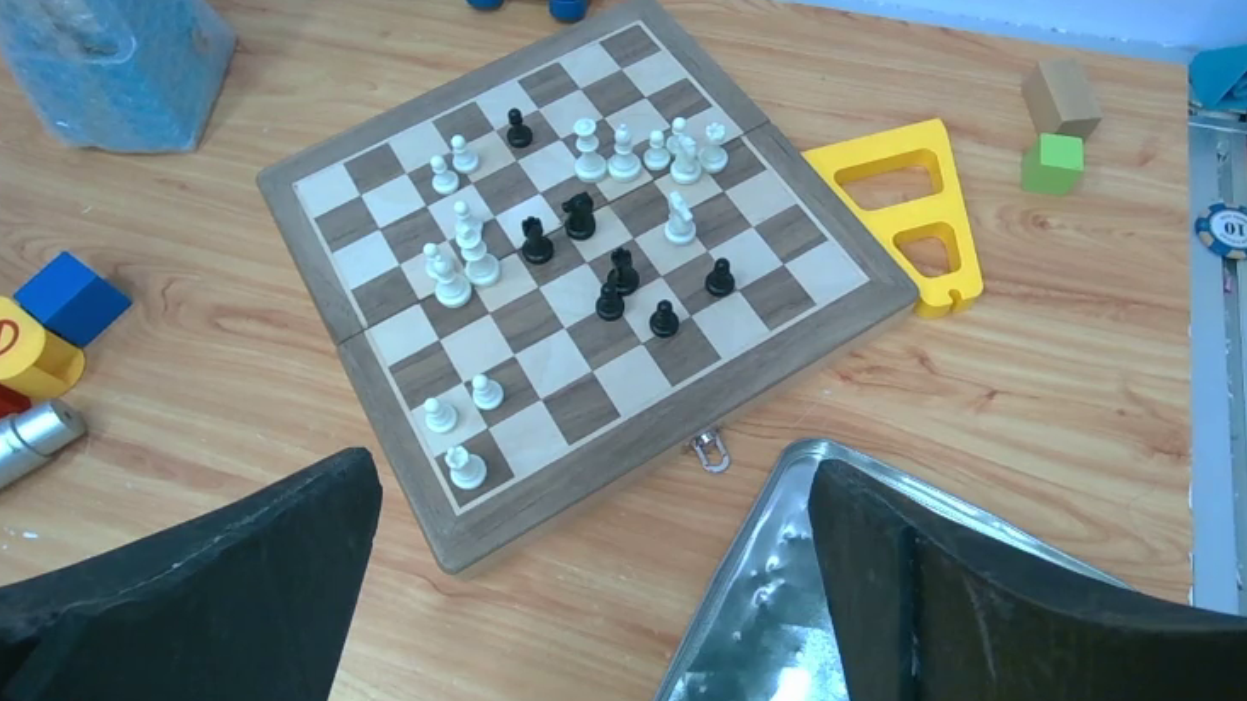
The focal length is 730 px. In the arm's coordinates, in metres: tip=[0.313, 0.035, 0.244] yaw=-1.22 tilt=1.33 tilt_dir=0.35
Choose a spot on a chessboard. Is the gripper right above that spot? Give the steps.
Chessboard: pixel (562, 410)
Spot straight below the gripper: (627, 624)
Error right in the image ≈ -0.033 m
Error up in the image ≈ 0.103 m
Image right, in the arm's axes = (cos(yaw), sin(yaw)) = (cos(-1.22), sin(-1.22)) = (0.344, -0.939)
Image up, in the arm's axes = (-sin(yaw), cos(yaw)) = (0.939, 0.344)
Move = error right × image right + error up × image up = -0.033 × (0.344, -0.939) + 0.103 × (0.939, 0.344) = (0.085, 0.066) m
Goal = tip + move = (0.313, 0.035) + (0.085, 0.066) = (0.398, 0.101) m
Distance to move = √(0.085² + 0.066²) = 0.108 m
Lined up (within 0.02 m)? 0.108 ≥ 0.02, so no
